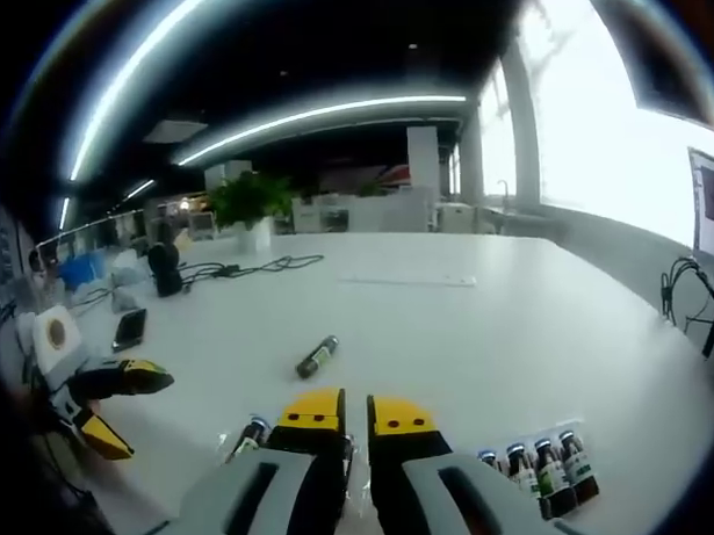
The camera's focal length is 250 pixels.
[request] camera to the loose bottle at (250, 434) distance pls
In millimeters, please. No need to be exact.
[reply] 152 mm
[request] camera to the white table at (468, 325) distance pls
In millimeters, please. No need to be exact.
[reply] 320 mm
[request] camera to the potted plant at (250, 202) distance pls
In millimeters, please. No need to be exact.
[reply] 825 mm
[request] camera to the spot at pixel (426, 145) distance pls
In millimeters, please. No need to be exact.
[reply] 5176 mm
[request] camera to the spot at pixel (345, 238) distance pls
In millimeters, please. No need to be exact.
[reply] 1071 mm
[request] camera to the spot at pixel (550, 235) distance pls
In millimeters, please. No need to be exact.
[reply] 1316 mm
